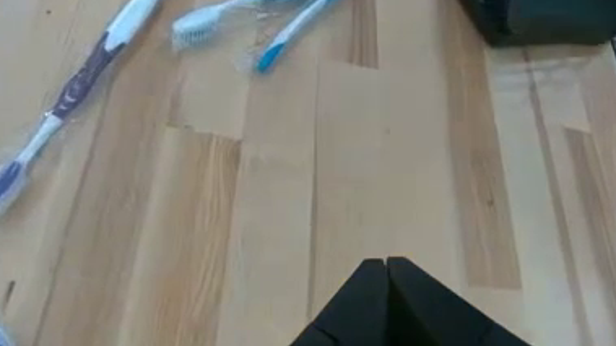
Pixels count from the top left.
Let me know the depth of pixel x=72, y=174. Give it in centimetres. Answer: Close to 27.7cm.
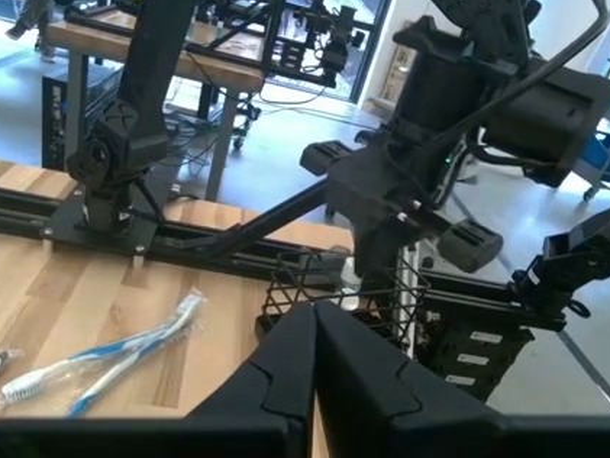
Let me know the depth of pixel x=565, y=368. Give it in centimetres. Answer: Close to 217.9cm.
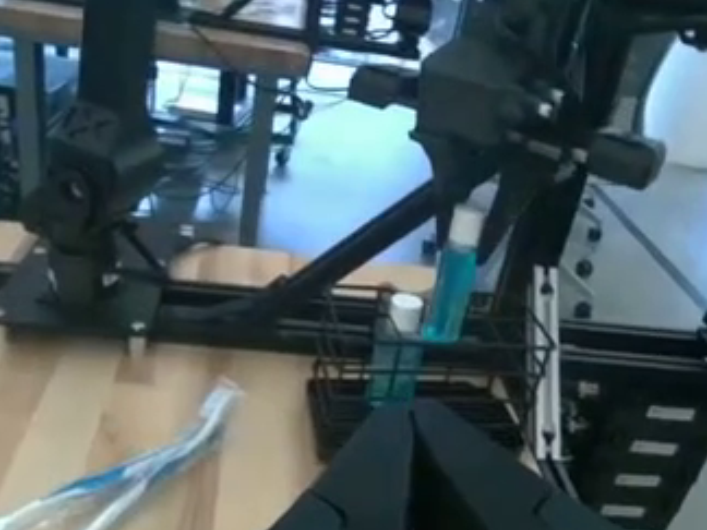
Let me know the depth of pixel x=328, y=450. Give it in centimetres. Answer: Close to 49.3cm.
